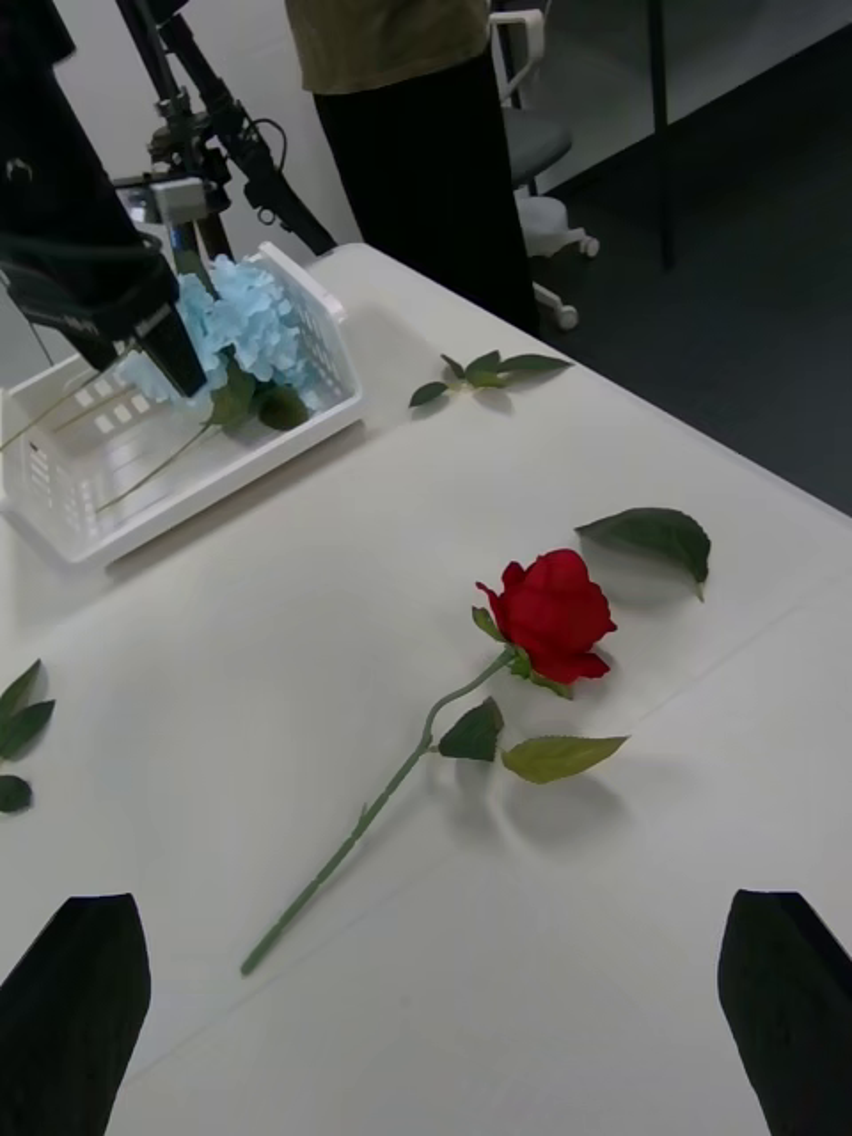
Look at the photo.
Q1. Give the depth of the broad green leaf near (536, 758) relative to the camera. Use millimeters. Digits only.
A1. 386

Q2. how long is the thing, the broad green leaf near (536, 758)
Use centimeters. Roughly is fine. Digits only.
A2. 6

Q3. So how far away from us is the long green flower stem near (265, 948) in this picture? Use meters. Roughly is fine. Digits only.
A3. 0.41

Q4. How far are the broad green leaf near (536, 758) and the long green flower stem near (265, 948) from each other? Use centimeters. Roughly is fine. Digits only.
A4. 20

